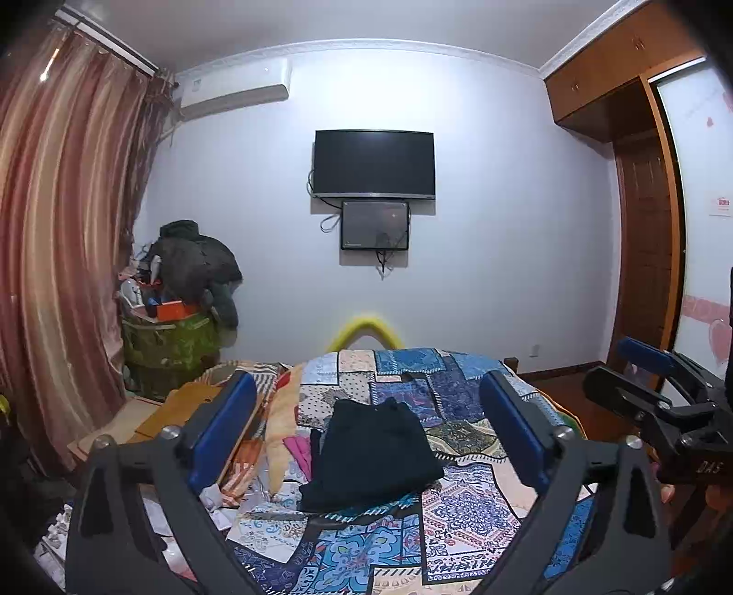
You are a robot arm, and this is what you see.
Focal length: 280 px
Calculate the distance from the dark pants near [373, 453] to the TV near [373, 163].
a. 0.9m
b. 1.5m
c. 0.3m
d. 0.5m
b. 1.5m
Calculate the distance from the patchwork bedspread near [462, 508] to the point at [355, 299].
a. 2.8m
b. 1.5m
b. 1.5m
Calculate the distance from the point at [576, 153] to the point at [149, 208].
a. 1.7m
b. 3.4m
b. 3.4m
Calculate the distance from the point at [431, 81] to the point at [468, 166].
a. 0.7m
b. 0.4m
a. 0.7m
